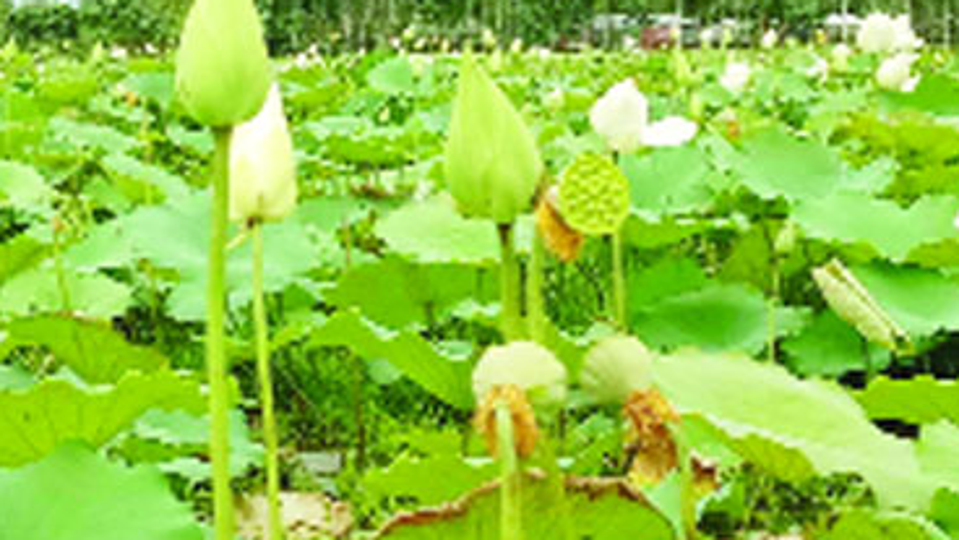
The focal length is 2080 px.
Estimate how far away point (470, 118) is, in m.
1.429
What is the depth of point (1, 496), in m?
1.612
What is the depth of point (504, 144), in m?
1.430
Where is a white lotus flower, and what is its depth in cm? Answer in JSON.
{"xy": [261, 165], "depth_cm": 160.9}
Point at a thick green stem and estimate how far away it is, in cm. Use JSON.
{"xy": [267, 408], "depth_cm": 156.6}
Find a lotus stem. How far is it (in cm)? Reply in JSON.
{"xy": [222, 392], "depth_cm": 133.8}
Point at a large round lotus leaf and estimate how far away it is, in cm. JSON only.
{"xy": [32, 523], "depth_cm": 160.2}
